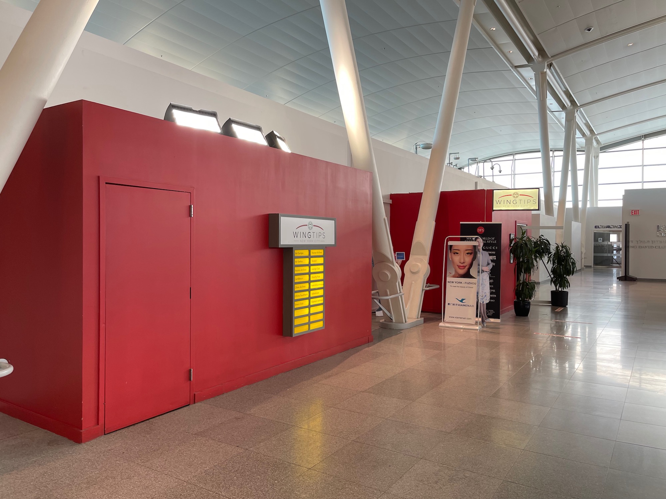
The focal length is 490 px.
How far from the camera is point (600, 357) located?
21.6 ft

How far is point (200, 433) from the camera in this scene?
12.9 ft

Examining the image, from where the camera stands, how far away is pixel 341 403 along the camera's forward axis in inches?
185

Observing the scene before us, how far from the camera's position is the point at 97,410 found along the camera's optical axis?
151 inches

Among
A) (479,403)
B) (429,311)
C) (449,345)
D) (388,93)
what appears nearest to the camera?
(479,403)

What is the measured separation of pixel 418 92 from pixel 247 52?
8.52 m

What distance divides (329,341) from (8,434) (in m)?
3.78

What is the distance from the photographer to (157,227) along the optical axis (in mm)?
4285

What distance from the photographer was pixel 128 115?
404 centimetres

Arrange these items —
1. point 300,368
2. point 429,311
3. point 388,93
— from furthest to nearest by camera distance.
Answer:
point 388,93 > point 429,311 > point 300,368

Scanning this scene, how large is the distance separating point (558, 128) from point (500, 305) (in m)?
22.1

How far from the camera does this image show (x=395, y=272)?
8430 mm

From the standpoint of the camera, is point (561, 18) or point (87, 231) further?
point (561, 18)

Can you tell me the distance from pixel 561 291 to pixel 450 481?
9751mm

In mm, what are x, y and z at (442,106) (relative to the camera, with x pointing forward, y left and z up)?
(9875, -2187, 2852)

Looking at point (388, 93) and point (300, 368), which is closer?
point (300, 368)

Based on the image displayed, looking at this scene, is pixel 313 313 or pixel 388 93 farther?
pixel 388 93

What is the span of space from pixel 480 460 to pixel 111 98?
17.3ft

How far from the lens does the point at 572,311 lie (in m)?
10.9

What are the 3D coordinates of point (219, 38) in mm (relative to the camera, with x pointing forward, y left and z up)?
(15305, 3523, 6556)

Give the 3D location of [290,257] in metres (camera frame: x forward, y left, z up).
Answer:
(5.75, 0.49, -0.10)

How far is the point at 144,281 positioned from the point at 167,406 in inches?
45.9

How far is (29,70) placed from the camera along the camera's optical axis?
10.8 feet
